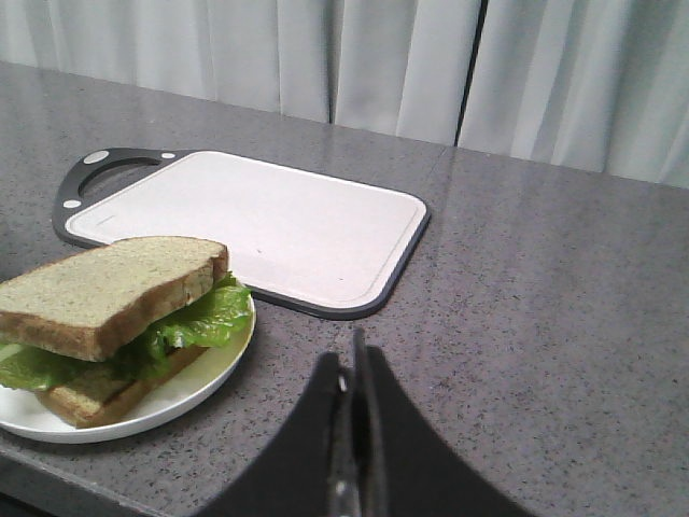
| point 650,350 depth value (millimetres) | 410 |
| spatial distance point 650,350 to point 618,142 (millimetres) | 404 |
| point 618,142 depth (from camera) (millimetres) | 721 |
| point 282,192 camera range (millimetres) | 587 |
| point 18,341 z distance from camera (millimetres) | 286 |
